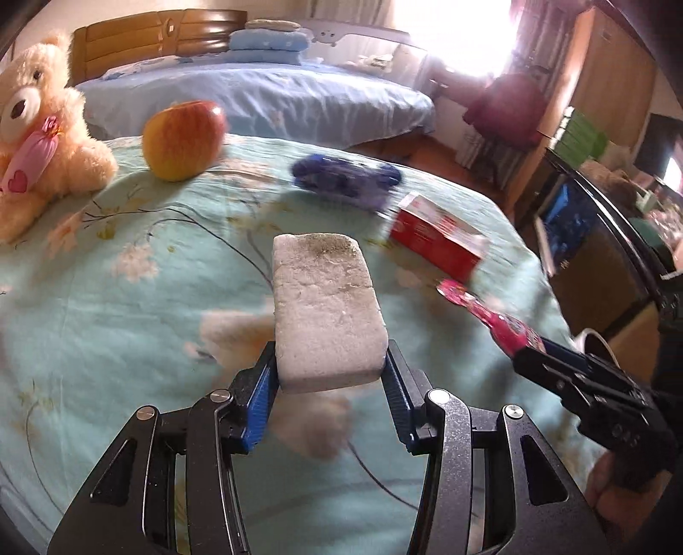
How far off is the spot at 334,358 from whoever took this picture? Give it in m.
It's 0.10 m away.
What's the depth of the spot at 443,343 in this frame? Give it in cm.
17 cm.
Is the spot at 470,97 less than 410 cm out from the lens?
Yes.
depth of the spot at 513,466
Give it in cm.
I'd estimate 4 cm.
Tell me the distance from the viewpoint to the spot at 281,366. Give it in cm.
Depth: 10 cm.
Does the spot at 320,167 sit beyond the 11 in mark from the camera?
No.
